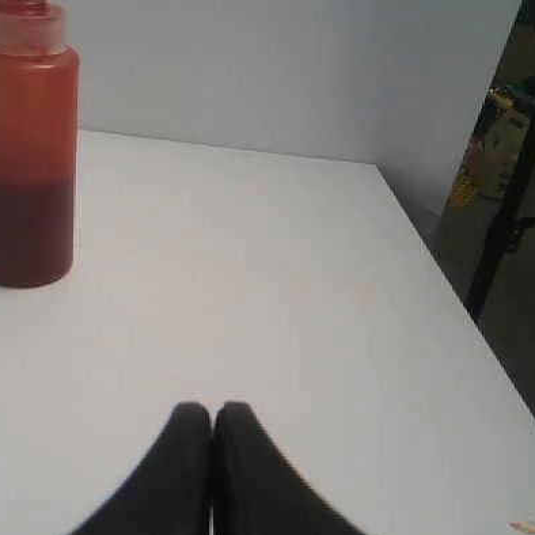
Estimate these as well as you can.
| the bottle at column 16, row 61 horizontal side vs hand | Left |
| the bottle at column 16, row 61 depth along approach from the fingertips | 27.9 cm |
